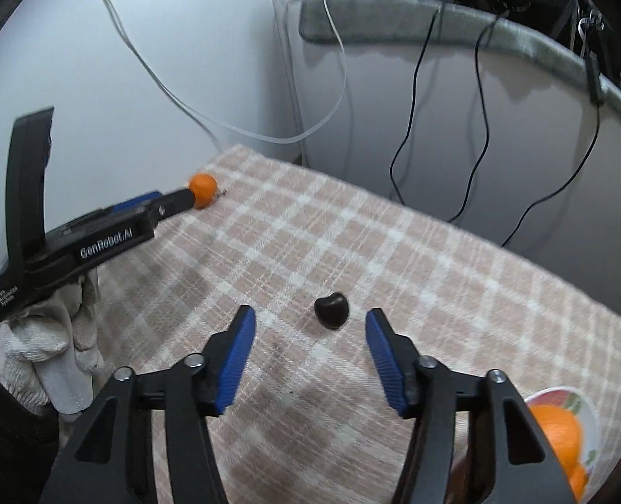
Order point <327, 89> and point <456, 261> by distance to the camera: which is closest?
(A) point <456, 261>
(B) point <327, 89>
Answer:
A
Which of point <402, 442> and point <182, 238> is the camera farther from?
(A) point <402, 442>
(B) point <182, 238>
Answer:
B
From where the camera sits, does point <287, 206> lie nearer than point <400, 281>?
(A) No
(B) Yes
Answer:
A
